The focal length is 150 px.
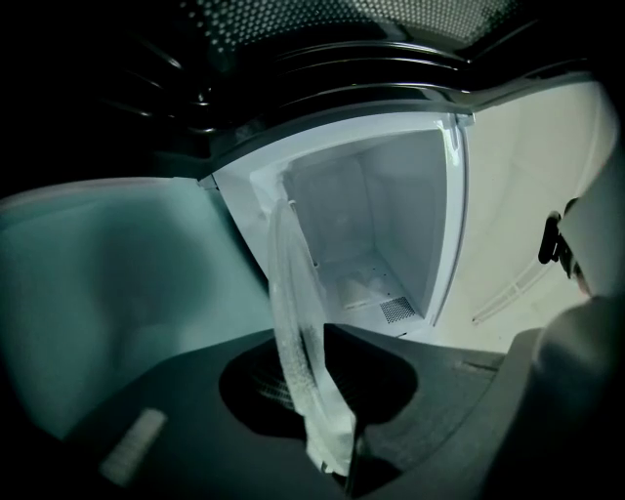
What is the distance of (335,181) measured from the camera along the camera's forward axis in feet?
1.128

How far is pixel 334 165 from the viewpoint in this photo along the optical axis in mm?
322

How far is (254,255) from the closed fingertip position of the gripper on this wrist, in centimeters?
9.8

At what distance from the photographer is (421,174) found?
5.84 inches

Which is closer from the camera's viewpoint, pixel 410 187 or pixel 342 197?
pixel 410 187

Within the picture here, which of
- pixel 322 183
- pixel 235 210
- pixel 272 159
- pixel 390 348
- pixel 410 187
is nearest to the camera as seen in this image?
pixel 390 348

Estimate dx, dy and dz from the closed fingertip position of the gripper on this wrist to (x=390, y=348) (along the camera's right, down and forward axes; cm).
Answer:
(2.8, -0.8, -5.2)

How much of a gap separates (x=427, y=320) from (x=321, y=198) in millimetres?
355

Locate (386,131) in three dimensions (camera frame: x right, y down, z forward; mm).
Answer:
(62, -103, 99)

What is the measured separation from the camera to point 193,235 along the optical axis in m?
0.089

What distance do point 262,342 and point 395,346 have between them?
0.069 meters

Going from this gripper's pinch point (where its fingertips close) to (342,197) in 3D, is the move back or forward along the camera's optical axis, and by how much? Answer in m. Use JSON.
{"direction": "forward", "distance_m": 0.254}

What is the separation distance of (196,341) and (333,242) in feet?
1.209

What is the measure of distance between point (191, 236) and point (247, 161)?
73 millimetres

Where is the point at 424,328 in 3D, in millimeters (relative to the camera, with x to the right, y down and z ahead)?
(205, 145, 219)

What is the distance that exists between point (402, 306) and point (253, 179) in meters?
0.318

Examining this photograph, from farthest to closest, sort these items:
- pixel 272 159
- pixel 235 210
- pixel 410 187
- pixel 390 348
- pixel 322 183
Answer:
pixel 322 183
pixel 410 187
pixel 235 210
pixel 272 159
pixel 390 348

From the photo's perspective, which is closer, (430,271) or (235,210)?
(235,210)

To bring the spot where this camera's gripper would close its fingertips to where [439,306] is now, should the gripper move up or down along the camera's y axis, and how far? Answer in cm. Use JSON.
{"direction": "down", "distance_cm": 4.0}

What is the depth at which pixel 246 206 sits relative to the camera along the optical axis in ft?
0.424

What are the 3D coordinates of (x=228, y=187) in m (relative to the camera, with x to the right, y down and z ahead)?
(-0.077, -0.057, 0.115)

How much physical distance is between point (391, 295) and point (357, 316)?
0.083 meters

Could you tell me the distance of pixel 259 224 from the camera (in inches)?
5.51

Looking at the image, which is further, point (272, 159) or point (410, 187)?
point (410, 187)

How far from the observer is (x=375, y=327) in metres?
0.245

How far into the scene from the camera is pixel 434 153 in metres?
0.111

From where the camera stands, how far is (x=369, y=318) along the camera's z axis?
0.858ft
